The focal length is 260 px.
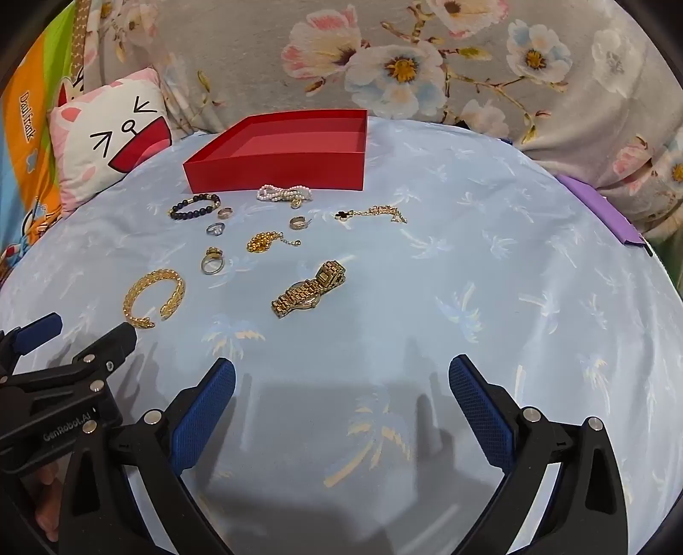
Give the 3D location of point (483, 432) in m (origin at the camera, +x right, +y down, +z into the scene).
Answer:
(0.050, 0.052, 0.074)

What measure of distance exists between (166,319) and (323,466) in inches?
5.83

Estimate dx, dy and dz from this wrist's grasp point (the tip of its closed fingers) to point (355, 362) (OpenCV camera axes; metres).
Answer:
(0.006, 0.007, 0.017)

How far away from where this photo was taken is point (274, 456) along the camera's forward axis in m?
0.11

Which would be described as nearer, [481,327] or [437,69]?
[481,327]

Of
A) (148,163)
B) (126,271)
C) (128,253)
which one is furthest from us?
(148,163)

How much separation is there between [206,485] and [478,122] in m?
0.72

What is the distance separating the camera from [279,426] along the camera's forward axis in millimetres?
118

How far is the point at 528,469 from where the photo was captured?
4.2cm

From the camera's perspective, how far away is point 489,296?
0.593 ft

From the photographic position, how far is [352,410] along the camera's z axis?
12.5 centimetres

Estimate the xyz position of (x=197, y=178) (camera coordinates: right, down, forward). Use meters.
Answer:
(-0.194, -0.145, 0.294)

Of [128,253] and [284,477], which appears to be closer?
[284,477]

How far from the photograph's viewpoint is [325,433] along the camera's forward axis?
0.12m

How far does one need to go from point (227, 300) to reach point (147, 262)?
11.9cm

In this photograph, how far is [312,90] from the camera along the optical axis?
48.1 cm

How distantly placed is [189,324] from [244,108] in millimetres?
611

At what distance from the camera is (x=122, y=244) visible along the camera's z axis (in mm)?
231

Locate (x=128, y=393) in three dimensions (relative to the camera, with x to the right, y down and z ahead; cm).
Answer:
(-14.0, 6.9, 11.9)

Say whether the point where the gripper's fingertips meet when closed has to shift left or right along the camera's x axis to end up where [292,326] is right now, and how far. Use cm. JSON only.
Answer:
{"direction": "left", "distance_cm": 3.3}

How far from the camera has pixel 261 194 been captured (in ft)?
0.95

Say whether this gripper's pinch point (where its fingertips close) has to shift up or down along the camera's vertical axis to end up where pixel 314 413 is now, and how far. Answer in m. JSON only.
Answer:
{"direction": "down", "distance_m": 0.028}

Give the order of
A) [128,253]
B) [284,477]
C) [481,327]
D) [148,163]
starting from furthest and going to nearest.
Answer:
1. [148,163]
2. [128,253]
3. [481,327]
4. [284,477]

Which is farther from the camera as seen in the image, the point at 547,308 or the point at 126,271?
the point at 126,271

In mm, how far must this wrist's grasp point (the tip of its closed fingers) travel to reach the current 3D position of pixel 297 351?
35

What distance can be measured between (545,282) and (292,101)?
2.040ft

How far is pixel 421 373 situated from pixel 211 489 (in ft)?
0.43
